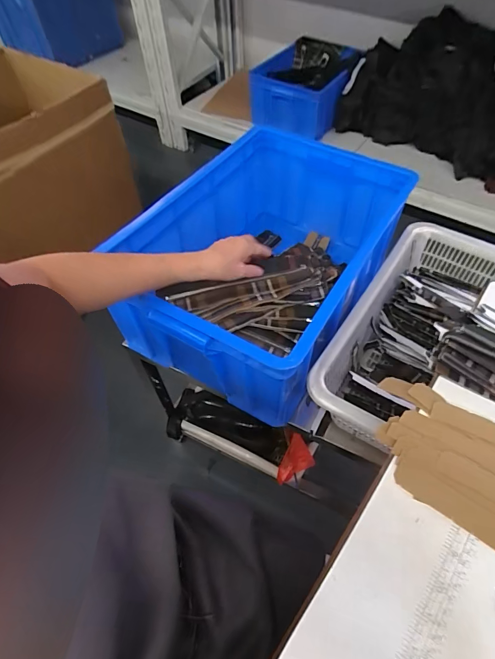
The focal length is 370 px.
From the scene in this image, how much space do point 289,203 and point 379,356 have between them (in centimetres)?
42.7

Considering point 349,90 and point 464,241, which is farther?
point 349,90

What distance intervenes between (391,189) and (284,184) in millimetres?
241

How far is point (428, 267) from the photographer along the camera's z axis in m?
0.73

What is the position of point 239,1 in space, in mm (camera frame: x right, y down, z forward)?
(-25, -1664, 2127)

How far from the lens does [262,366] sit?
476mm

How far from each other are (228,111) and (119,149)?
34.73 inches

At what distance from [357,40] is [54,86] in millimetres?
1563

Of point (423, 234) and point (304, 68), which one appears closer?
point (423, 234)

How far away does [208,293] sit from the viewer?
0.61m

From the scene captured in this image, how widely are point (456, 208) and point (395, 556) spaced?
1591mm

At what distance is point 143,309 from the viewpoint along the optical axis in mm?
542

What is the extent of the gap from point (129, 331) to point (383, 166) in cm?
56.8

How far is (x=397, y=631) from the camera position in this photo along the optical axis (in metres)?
0.24

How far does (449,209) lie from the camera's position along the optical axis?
1516 millimetres

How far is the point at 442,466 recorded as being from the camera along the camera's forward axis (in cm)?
30.3

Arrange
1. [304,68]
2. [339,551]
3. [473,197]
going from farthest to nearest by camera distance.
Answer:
[304,68] > [473,197] > [339,551]

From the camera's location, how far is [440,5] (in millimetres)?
1611

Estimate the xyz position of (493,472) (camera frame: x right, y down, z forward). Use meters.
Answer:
(0.221, 0.129, 0.299)

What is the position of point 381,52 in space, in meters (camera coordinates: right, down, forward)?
(0.548, -1.091, 1.584)

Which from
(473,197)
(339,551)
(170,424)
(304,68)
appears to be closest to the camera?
(339,551)

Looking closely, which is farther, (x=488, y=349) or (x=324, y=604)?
(x=488, y=349)

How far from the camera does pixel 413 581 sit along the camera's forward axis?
0.844ft
